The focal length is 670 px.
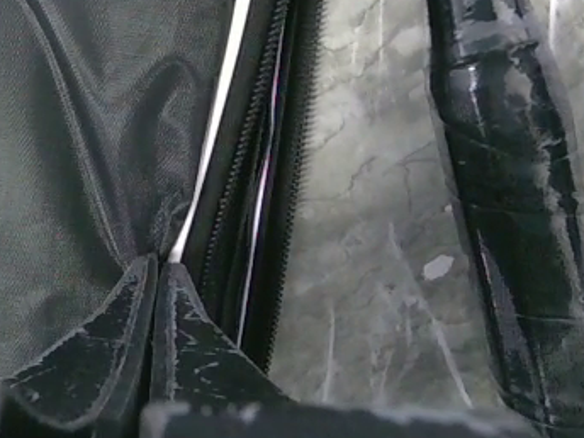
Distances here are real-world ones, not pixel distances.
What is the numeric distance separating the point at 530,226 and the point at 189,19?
0.082m

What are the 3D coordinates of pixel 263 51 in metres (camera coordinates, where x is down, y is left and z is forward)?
(-0.037, 0.006, 0.147)

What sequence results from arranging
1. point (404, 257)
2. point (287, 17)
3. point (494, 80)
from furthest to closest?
point (404, 257) → point (287, 17) → point (494, 80)

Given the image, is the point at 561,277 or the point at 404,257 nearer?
the point at 561,277

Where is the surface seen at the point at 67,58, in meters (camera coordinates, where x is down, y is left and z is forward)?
(-0.034, 0.048, 0.135)

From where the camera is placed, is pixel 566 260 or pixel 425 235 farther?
pixel 425 235

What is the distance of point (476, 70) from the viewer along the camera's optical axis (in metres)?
0.134

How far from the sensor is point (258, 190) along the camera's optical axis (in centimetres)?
15.8

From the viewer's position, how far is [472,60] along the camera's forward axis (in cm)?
13.4

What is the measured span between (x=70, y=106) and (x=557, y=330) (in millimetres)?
111

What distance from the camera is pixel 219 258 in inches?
6.00

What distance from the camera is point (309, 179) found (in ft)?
0.558

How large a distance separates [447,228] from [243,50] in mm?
70

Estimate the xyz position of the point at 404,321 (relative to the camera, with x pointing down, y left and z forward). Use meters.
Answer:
(0.026, -0.028, 0.179)

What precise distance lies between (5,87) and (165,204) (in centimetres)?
4.3

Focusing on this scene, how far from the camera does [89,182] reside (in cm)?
14.0

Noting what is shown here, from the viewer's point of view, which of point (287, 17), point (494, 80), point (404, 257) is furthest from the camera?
point (404, 257)

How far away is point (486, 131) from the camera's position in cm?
13.6

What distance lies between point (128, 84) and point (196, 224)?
34 mm

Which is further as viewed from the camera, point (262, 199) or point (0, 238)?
point (262, 199)

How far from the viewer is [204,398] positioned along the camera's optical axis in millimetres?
76

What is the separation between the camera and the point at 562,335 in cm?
14.5

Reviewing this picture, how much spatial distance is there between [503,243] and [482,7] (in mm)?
47
